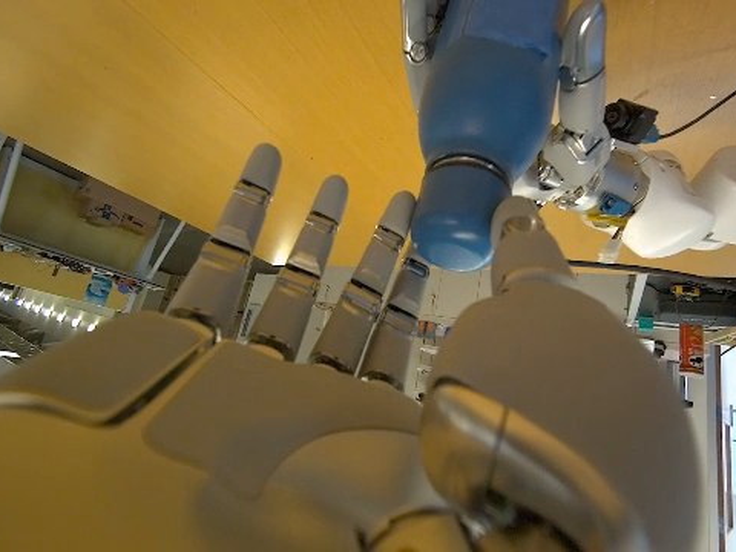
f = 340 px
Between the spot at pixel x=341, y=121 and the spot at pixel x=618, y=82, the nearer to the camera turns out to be the spot at pixel x=618, y=82.
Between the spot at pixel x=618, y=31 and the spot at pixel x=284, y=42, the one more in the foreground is the spot at pixel x=618, y=31.
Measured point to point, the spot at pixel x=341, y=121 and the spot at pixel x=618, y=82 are 47.6 cm apart.
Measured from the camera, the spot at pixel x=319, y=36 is 53.2 cm away.
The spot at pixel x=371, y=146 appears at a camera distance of 75.4 cm.
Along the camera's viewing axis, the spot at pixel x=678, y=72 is 46.3 cm out.
